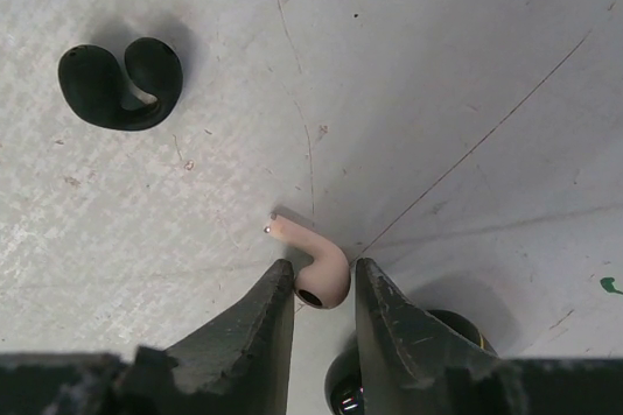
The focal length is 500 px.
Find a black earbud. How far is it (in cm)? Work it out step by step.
Pixel: (92, 83)
Edge pixels: (63, 93), (182, 79)
Apparent span = sqrt((182 - 63)^2 + (93 - 79)^2) = 120 px
True span ≈ 2.6 cm
Distance from the camera = focal length * true span / apparent span = 500 * 2.6 / 120 = 10.8 cm
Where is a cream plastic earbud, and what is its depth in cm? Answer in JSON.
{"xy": [322, 281], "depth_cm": 14.7}
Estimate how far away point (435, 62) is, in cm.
12.1
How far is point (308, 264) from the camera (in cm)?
15.0
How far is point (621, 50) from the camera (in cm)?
12.0
